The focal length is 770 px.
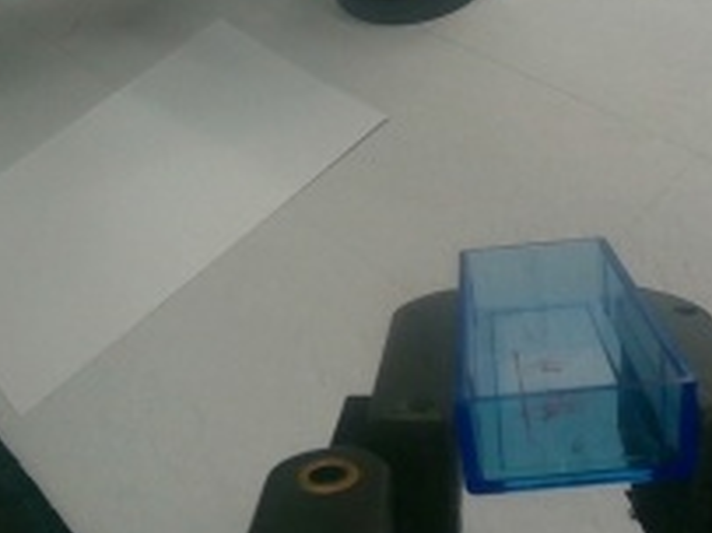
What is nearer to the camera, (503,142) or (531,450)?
(531,450)

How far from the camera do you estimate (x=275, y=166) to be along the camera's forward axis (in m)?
0.272

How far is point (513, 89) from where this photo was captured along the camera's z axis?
264 millimetres

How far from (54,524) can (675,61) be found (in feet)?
0.780

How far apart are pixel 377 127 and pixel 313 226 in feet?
0.151

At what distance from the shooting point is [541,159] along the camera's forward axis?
0.241m

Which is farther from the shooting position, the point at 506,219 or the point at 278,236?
the point at 278,236

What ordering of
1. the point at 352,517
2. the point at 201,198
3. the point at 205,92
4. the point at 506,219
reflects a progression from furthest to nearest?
1. the point at 205,92
2. the point at 201,198
3. the point at 506,219
4. the point at 352,517

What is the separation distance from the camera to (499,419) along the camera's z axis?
0.077 m

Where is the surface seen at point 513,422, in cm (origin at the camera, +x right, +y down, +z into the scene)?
(1.7, 1.6, 7.7)

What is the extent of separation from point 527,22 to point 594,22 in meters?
0.025

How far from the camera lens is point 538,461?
77 millimetres

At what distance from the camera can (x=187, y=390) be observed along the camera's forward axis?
0.225 metres

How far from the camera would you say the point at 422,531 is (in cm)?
7.6

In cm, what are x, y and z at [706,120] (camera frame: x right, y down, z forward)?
(11.2, -4.7, 23.2)

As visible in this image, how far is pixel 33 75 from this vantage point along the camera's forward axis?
345mm

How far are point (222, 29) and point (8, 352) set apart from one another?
0.156 m
